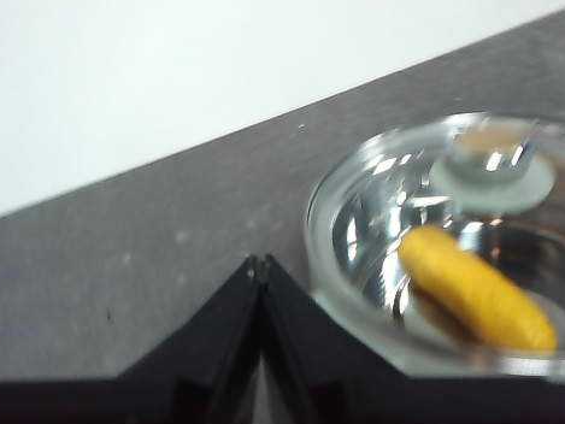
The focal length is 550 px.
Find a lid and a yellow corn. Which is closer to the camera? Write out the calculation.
Lid: at (533, 193), depth: about 33.3 cm
Yellow corn: at (480, 295), depth: about 37.0 cm
Comparison: 33.3 < 37.0
Closer: lid
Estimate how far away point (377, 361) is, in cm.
8.3
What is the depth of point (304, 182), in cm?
67.3
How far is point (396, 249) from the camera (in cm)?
44.3
